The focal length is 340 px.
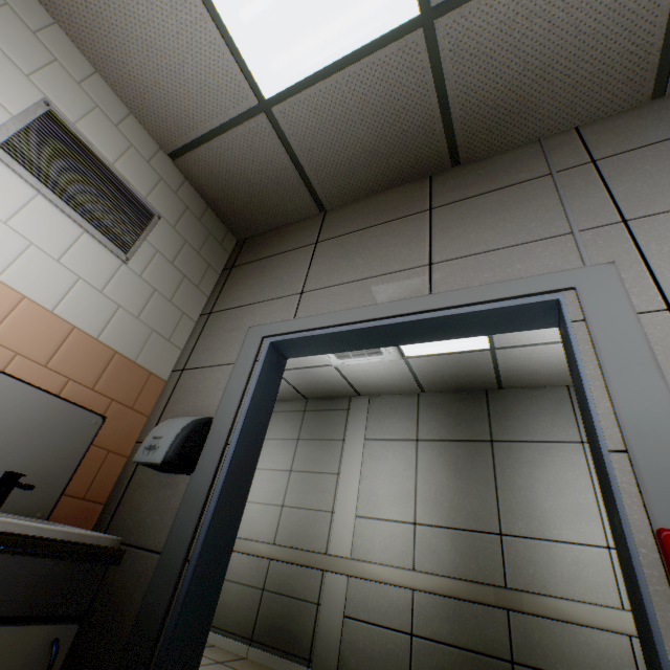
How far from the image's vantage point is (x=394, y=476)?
439 centimetres

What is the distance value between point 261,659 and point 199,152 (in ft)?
17.2

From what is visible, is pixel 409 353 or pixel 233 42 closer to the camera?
pixel 233 42

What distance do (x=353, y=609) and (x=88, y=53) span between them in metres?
5.35

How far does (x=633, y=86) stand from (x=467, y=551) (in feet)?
13.3

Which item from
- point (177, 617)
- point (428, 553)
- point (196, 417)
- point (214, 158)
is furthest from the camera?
point (428, 553)

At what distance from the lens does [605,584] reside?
3.03m

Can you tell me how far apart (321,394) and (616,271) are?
4.56 m

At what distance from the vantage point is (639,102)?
177cm

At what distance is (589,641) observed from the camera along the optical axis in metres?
2.88

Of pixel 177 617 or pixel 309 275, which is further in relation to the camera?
pixel 309 275

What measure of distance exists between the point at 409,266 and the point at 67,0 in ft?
7.74

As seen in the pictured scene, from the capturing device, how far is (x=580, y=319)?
1.27m

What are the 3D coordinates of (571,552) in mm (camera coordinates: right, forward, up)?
(2287, 3246, -2105)

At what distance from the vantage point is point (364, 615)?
3676 millimetres

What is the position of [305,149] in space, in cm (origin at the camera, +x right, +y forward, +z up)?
(-20, 227, 126)

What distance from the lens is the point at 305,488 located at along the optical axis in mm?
4836

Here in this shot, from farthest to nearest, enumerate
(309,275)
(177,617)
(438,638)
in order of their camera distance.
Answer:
(438,638) → (309,275) → (177,617)

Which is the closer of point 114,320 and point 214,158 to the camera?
point 114,320

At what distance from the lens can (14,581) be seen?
3.43ft

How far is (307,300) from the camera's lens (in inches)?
81.7

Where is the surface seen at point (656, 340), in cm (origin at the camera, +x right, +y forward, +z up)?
(107, 111, -2)

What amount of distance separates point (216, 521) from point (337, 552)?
10.7 ft
